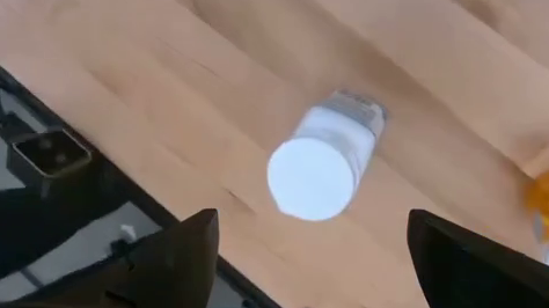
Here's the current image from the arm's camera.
<question>What's the range from the camera to the surface at (213, 0) (centimeters)? No need to be exact. Digits only.</question>
<answer>24</answer>
<question>What's the distance to the surface at (386, 293) from the camera position (centimeters)? No need to be exact. Digits only.</question>
<answer>25</answer>
<question>Which one is more in the foreground, the surface at (234, 273) or the surface at (324, 213)?</question>
<answer>surface at (324, 213)</answer>
<question>Depth check: which is nearer the camera, the surface at (370, 9) or the surface at (357, 115)?</question>
<answer>surface at (357, 115)</answer>
<question>Camera distance of the surface at (247, 204) (centimeters)? No need to be exact. Digits only.</question>
<answer>27</answer>
<question>How far would I have to move to get from the surface at (234, 273) to the surface at (213, 0) in a straight line (centimeters)? No need to be exact. Digits only.</question>
<answer>20</answer>
